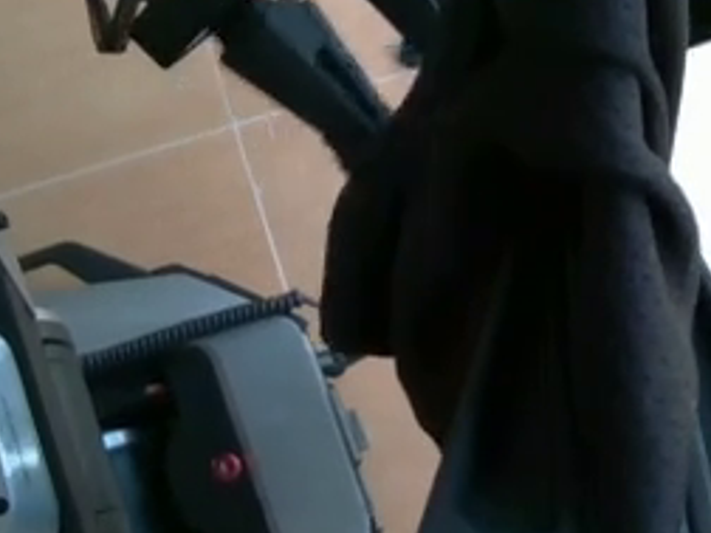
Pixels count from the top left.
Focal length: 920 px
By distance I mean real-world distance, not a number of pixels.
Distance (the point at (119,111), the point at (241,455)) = 0.55 meters.
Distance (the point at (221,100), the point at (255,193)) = 0.14 meters.
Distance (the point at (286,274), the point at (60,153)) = 0.34 meters.
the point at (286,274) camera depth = 1.24 meters.
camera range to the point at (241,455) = 0.97 meters.
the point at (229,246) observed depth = 1.26 meters.
